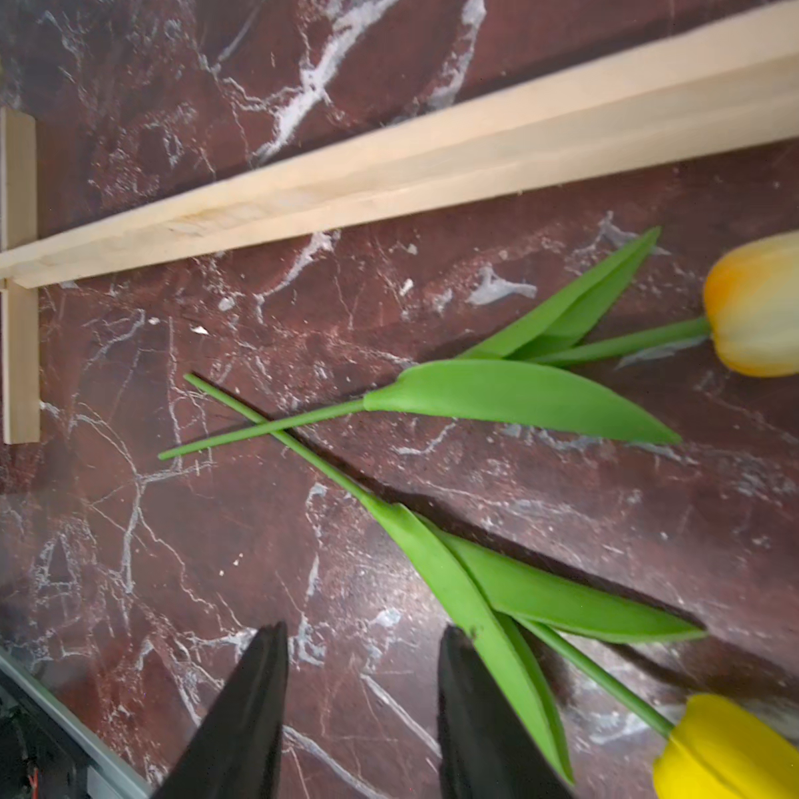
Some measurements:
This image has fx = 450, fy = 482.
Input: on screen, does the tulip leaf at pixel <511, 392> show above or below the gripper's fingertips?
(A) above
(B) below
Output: A
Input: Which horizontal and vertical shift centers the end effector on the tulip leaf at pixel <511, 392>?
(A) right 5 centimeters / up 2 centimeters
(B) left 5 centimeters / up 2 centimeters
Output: A
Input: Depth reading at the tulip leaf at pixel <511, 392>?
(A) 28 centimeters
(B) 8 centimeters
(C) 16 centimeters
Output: C
